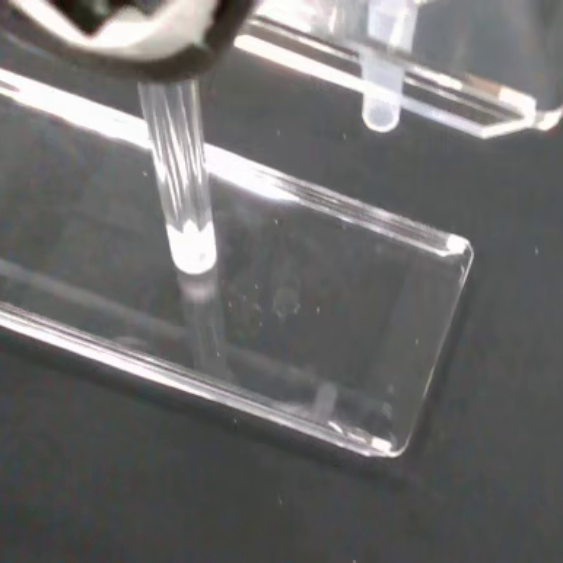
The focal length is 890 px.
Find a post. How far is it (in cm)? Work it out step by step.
Position in the image: (178, 169)
Endpoints: (157, 180), (207, 174)
Size in the image = sqrt((207 - 157)**2 + (180 - 174)**2) = 50 px
True size ~ 1.6 cm
Distance from the camera = focal length * true size / size in the image = 890 * 1.6 / 50 = 28.5 cm
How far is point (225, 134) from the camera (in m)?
0.37
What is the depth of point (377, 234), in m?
0.36
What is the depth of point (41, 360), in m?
0.32
